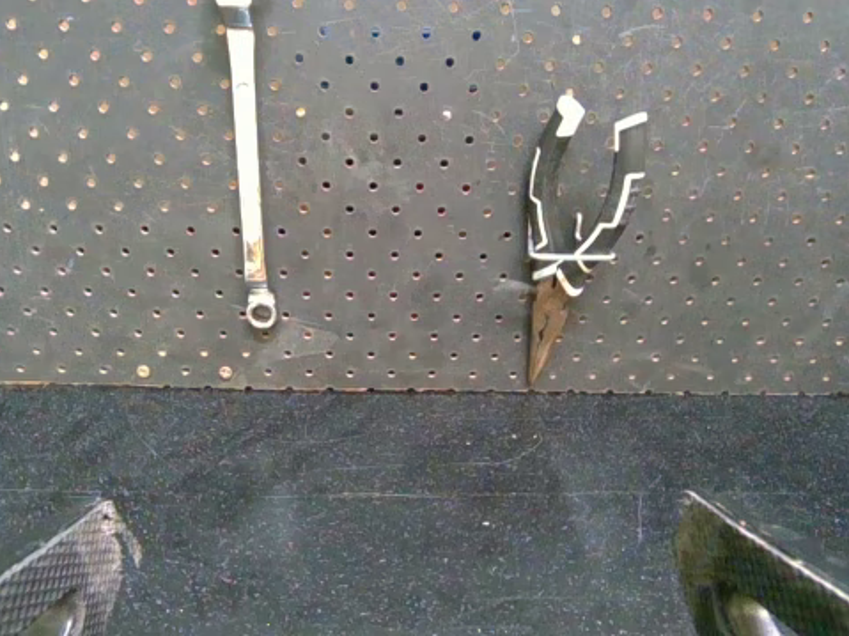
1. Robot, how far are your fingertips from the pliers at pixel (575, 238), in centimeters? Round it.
28cm
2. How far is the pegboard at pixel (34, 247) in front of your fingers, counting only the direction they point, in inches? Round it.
9in
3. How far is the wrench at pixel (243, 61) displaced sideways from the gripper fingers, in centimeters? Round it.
left 9cm
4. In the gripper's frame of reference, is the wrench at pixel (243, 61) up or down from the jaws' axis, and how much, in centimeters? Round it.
up 6cm
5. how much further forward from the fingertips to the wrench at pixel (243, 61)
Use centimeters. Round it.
24cm
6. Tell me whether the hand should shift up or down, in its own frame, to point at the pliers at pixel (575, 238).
down
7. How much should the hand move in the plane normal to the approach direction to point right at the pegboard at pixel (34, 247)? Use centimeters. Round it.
left 22cm / down 4cm
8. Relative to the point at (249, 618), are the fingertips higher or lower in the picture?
higher
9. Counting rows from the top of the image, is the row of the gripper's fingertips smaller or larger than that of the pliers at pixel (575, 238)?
larger
